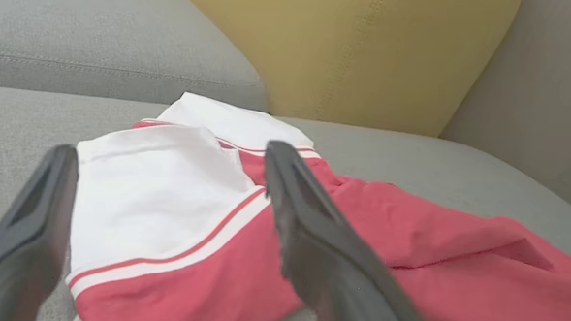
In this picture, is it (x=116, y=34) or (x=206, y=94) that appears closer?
(x=116, y=34)

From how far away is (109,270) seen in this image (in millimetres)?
223

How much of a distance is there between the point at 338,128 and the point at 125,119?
282 mm

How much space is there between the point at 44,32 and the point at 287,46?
0.40m

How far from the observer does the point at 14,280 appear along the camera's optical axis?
2.59 inches

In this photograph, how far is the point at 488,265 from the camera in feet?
1.23

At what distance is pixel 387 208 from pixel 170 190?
0.15m

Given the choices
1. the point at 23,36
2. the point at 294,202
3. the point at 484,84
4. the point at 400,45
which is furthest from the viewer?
the point at 484,84

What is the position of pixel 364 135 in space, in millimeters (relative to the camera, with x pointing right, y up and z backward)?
(91, 32, -606)

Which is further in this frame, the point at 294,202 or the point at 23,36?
the point at 23,36

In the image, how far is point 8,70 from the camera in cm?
49.5

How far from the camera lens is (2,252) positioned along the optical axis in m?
0.07

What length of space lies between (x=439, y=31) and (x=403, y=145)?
226 mm

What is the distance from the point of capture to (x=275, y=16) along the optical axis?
82.2 cm

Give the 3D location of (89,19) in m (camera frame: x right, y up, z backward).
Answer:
(-0.269, 0.196, -0.610)

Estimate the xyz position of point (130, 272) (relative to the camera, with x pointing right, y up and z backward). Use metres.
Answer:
(-0.075, -0.055, -0.227)

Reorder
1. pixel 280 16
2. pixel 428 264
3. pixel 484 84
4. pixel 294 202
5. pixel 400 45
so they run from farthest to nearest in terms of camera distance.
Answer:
pixel 484 84 → pixel 280 16 → pixel 400 45 → pixel 428 264 → pixel 294 202

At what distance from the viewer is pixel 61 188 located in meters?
0.09

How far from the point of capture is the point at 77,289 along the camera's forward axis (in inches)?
8.39

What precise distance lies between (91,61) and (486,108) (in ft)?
2.19

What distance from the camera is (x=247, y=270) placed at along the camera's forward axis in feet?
0.87

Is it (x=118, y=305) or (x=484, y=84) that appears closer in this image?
(x=118, y=305)

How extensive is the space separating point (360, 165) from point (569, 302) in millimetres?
192
